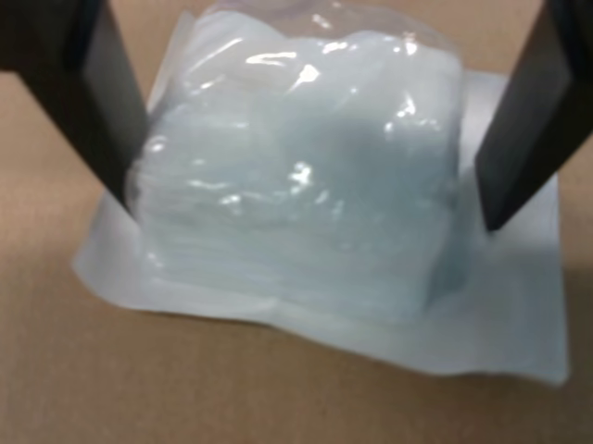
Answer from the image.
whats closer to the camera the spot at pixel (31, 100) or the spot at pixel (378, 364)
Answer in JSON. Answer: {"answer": "spot at pixel (378, 364)"}
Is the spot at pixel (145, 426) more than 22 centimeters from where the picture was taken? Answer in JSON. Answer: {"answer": false}
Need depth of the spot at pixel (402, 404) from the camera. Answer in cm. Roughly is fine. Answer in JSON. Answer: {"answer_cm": 10}
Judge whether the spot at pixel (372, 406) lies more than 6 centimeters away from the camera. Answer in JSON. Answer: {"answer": true}
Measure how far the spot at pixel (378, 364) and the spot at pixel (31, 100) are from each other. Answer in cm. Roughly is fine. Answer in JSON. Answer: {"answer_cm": 10}
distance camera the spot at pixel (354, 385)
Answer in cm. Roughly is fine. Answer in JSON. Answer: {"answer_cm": 10}
